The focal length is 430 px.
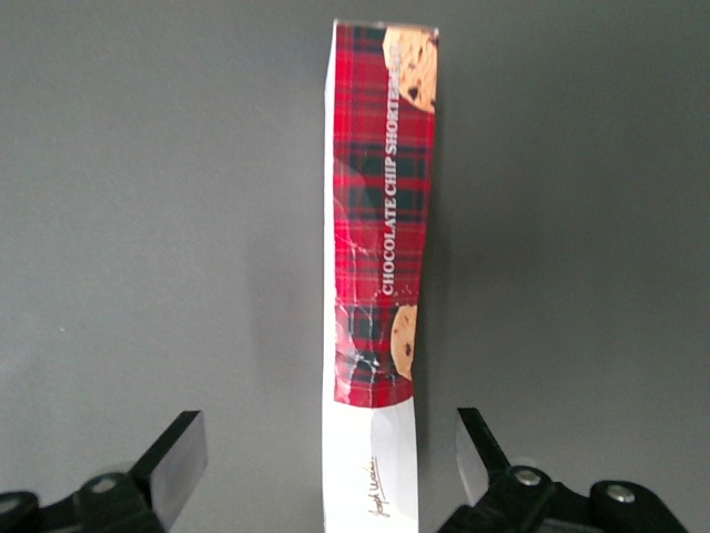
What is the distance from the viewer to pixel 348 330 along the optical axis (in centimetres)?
17.8

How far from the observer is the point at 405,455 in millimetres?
187

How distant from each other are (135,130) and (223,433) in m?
0.18

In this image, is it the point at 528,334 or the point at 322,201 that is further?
the point at 528,334

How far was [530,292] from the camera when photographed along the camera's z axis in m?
0.27

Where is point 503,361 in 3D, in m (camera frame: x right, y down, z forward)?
(0.092, 0.056, 0.273)

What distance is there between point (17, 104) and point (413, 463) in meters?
0.26

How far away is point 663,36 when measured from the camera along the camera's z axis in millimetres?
260

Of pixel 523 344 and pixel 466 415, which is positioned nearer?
pixel 466 415

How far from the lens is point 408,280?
0.584 feet

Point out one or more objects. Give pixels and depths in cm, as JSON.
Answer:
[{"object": "red cookie box", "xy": [382, 221], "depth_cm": 17.1}]

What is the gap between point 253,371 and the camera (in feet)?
0.82

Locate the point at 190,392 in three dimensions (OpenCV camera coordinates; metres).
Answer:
(-0.097, 0.069, 0.247)

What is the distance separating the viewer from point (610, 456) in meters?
0.29

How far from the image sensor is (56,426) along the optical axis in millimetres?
239

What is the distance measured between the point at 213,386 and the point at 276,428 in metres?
0.04
